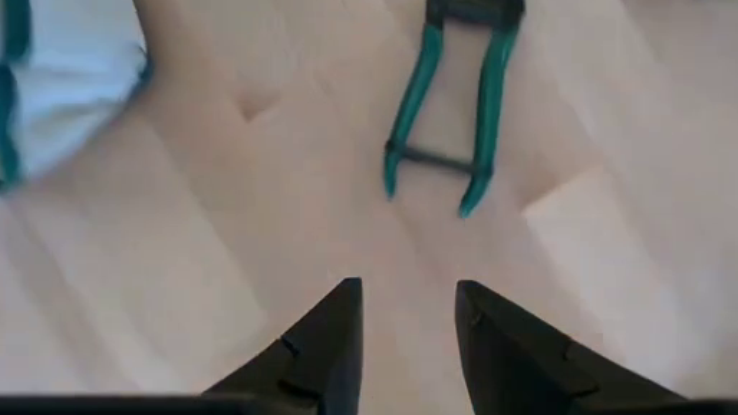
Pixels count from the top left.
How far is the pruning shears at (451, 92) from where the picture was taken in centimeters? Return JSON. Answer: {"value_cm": 23.0}
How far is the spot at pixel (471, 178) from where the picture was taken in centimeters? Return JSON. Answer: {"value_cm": 22.7}
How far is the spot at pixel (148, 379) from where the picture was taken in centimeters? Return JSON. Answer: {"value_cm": 25.5}
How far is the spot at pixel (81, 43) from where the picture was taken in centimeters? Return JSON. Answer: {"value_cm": 18.7}
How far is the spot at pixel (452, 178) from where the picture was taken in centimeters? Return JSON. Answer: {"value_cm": 23.1}
